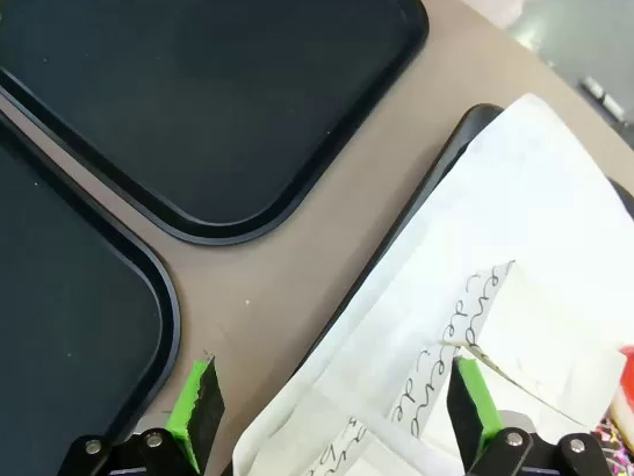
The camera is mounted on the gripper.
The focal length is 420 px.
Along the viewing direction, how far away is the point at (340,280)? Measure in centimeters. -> 25.8 cm
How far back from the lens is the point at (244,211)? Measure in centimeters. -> 25.9 cm
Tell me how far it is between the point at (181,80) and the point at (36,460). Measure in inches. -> 11.1 in
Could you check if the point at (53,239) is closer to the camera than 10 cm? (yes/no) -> no
